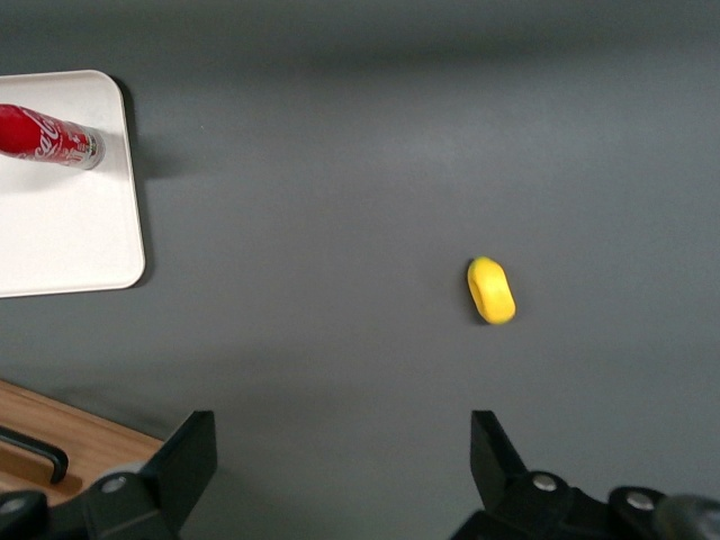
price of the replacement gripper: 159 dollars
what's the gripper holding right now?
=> nothing, it's empty
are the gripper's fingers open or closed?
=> they're wide open.
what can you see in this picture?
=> a dark grey surface with a red coke can or bottle on a white tray, a small yellow object, part of a wooden item with a black handle, and two black gripper fingers at the bottom.
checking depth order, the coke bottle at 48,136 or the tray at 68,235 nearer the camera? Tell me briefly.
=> I'd say the coke bottle.
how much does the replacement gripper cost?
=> it costs 159 dollars.
